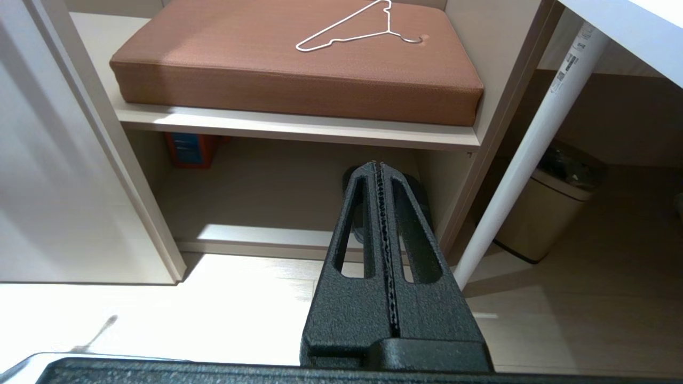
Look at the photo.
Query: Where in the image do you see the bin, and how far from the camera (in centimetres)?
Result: <555, 202>, 82.7 centimetres
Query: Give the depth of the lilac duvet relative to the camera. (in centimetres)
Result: No lilac duvet in view.
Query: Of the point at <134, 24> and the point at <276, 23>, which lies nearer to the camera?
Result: The point at <276, 23>.
